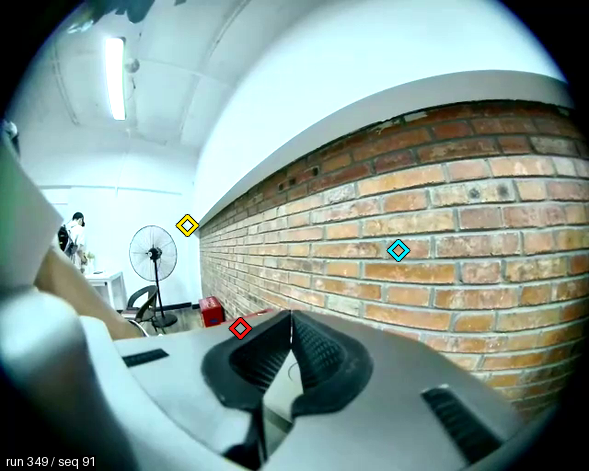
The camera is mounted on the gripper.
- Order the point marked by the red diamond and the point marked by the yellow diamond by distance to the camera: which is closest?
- The point marked by the red diamond
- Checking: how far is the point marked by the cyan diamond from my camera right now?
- 29.4 cm
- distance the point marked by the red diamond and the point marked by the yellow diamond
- 270.6 cm
